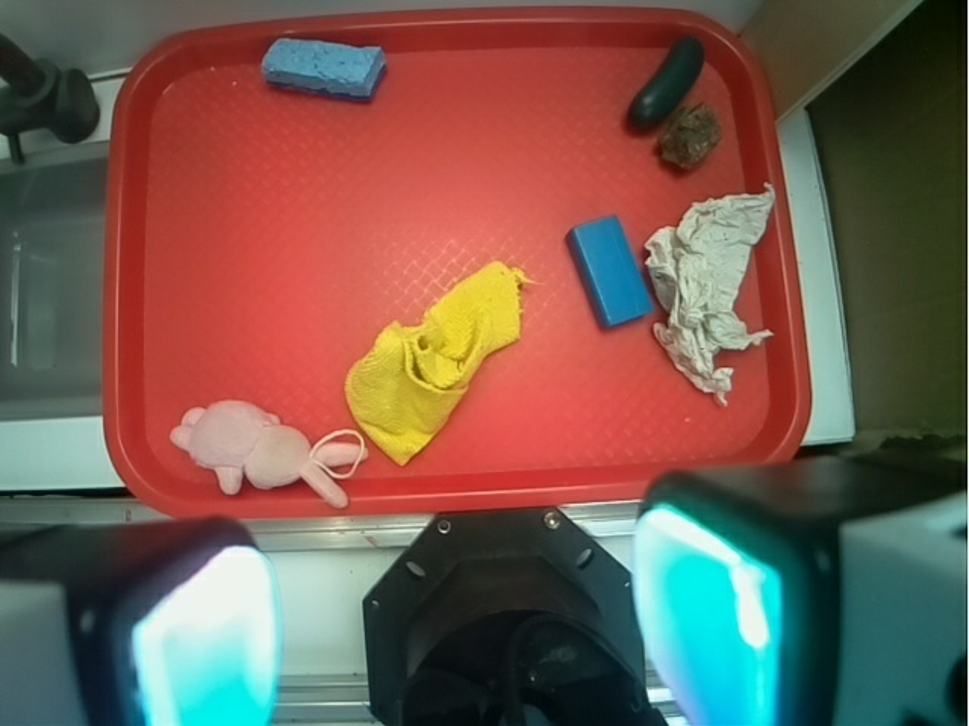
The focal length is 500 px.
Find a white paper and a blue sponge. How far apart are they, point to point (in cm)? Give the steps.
White paper: at (707, 286), depth ≈ 29.8 cm
Blue sponge: at (321, 68), depth ≈ 30.0 cm
Difference in the image plane ≈ 27.2 cm
Depth difference = 30.0 - 29.8 = 0.2 cm
Straight-line distance = √(difference in the image plane² + depth difference²) = √(27.2² + 0.2²) = 27.2 cm
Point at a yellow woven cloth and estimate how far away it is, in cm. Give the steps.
Position in the image: (432, 365)
Edge pixels: (366, 434), (508, 267)
Size in pixels = √((508 - 366)² + (434 - 267)²) = 219 px
True size ≈ 12.9 cm
Depth = focal length × true size / size in pixels = 500 × 12.9 / 219 = 29.5 cm
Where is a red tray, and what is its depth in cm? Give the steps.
Position in the image: (229, 227)
Edge pixels: (104, 278), (791, 244)
Size in pixels = √((791 - 104)² + (278 - 244)²) = 688 px
True size ≈ 41.4 cm
Depth = focal length × true size / size in pixels = 500 × 41.4 / 688 = 30.1 cm
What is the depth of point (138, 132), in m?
0.307
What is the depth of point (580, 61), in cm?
31.9
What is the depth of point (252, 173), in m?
0.310
